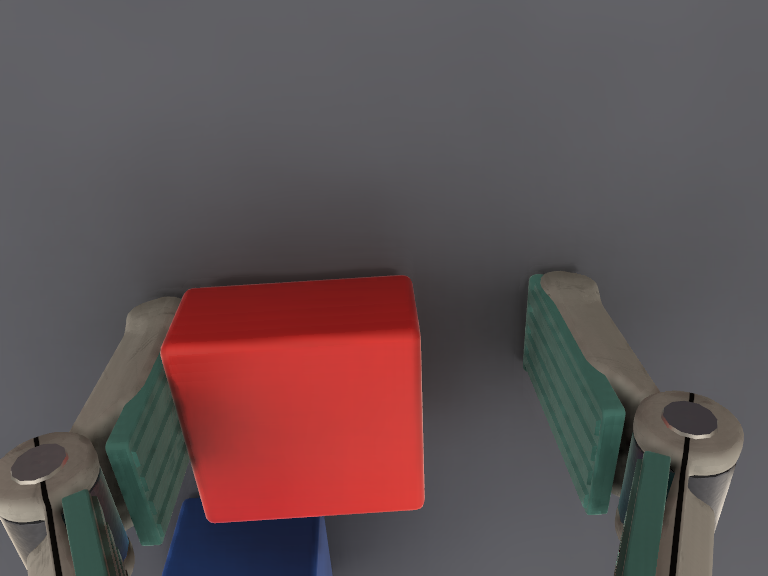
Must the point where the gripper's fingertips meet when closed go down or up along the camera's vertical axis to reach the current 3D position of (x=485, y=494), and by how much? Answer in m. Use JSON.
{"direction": "down", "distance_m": 0.041}

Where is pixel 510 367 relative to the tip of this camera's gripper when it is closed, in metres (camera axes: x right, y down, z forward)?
(0.033, 0.004, 0.015)

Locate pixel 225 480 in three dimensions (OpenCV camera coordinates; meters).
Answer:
(-0.031, 0.038, 0.128)

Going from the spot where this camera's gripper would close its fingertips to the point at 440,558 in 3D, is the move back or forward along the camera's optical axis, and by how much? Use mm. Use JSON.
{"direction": "forward", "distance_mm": 49}

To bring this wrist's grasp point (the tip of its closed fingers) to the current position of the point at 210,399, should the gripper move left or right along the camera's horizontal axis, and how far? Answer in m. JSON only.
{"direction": "left", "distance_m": 0.028}

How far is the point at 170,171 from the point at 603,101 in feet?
0.269

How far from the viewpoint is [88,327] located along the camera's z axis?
140 mm

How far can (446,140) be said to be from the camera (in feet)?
0.401

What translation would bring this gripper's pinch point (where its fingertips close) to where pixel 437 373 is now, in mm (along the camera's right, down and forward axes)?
(16, 6, 15)

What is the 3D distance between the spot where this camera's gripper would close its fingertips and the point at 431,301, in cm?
1.8

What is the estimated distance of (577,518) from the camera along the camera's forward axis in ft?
0.586

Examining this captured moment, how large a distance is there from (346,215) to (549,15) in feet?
0.169

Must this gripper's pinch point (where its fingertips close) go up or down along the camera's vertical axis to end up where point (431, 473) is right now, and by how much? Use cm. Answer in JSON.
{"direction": "down", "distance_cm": 3.4}

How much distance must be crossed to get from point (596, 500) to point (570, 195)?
0.058 metres

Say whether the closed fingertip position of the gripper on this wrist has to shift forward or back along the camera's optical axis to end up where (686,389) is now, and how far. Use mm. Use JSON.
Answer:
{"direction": "forward", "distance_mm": 21}

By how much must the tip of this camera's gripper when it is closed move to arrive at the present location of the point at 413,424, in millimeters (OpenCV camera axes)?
(9, 12, -13)

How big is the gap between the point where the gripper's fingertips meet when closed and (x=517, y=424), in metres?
0.048

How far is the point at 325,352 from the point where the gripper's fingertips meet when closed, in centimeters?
2.3

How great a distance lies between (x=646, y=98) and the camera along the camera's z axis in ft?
0.392

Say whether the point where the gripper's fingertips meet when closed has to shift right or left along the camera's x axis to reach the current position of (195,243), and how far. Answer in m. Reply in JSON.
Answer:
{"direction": "left", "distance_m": 0.035}
